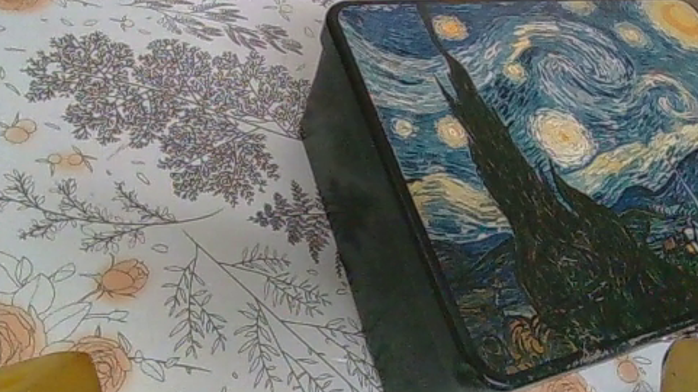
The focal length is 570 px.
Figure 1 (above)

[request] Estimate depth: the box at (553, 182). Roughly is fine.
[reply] Around 24 centimetres.
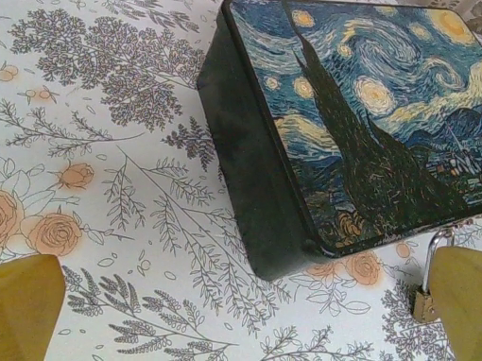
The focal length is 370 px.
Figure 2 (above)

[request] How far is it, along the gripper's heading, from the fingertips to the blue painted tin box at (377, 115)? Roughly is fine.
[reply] Around 15 centimetres.
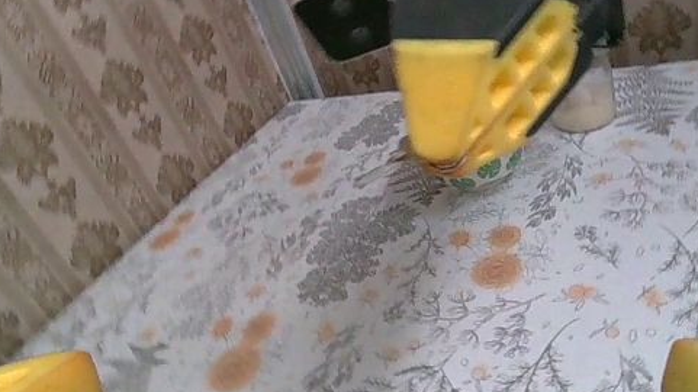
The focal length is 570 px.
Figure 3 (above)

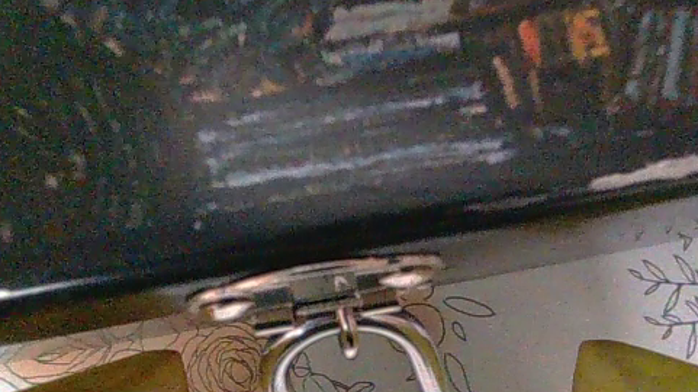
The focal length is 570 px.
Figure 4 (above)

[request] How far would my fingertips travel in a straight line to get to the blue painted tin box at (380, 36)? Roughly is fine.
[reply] Around 6 centimetres.
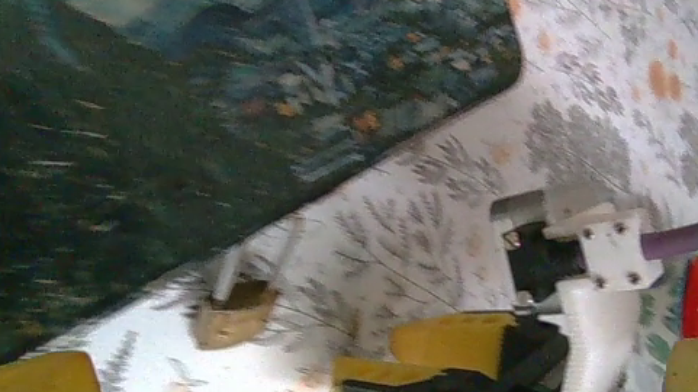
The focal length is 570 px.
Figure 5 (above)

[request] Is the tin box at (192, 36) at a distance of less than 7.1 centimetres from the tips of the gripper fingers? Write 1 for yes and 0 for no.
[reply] 0
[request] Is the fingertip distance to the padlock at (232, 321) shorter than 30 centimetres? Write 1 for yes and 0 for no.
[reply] 1
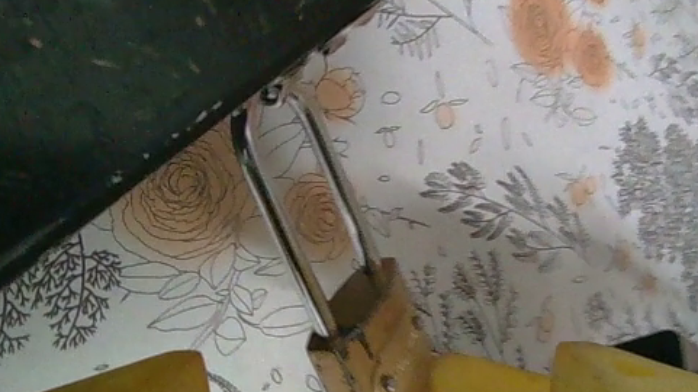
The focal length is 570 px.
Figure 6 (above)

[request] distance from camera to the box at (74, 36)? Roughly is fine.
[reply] Around 5 centimetres.
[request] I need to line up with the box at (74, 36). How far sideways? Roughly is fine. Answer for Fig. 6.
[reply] Left: 3 centimetres.
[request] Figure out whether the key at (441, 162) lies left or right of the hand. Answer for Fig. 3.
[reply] Right.
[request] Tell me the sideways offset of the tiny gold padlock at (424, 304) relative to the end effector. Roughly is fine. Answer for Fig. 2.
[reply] Right: 13 centimetres.
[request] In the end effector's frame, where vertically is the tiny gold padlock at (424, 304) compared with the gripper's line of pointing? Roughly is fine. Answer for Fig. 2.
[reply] Down: 15 centimetres.
